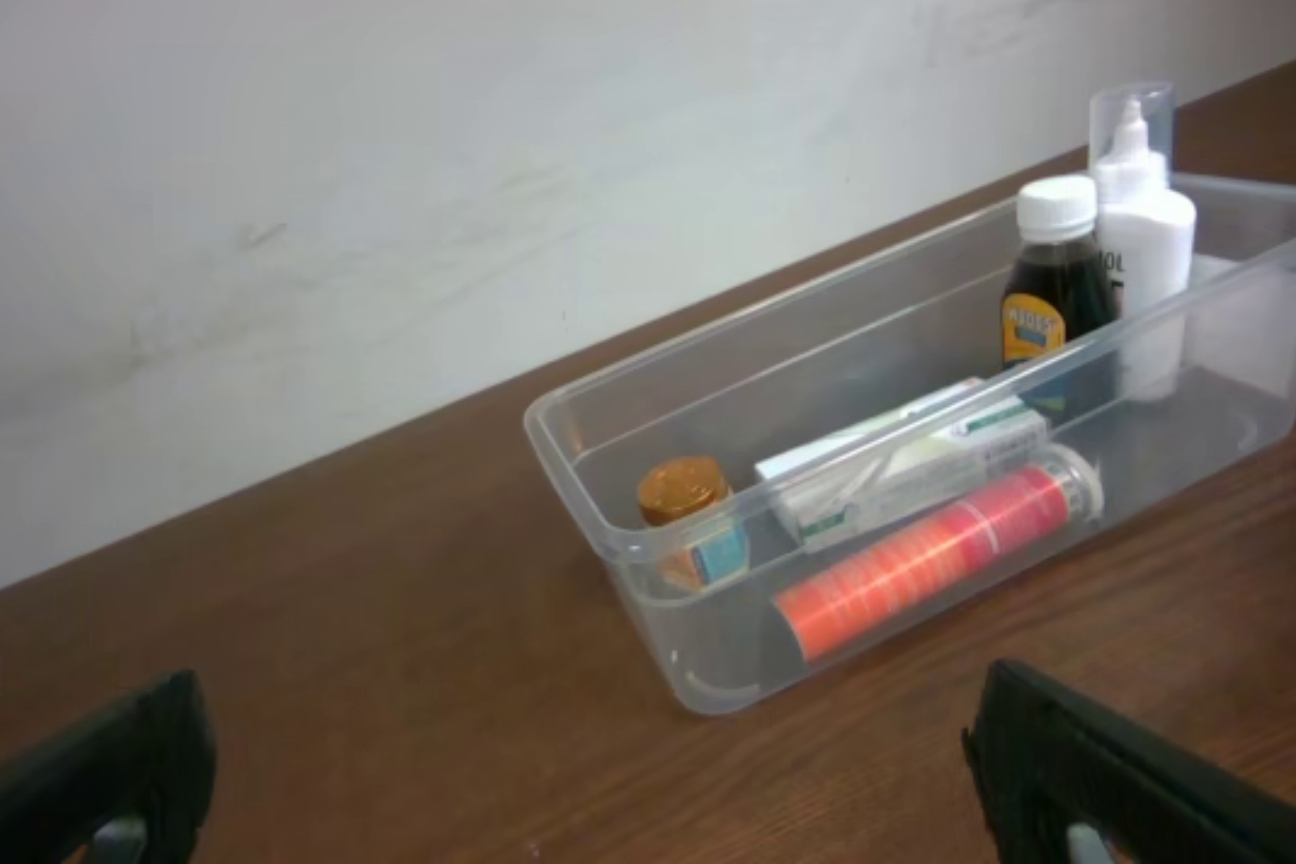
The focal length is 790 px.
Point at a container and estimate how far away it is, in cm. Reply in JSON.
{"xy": [821, 357], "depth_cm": 38.9}
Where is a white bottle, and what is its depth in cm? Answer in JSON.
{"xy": [1144, 231], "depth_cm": 34.2}
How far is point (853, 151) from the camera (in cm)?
65.4
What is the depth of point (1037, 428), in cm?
27.8
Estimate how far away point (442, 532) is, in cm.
47.9
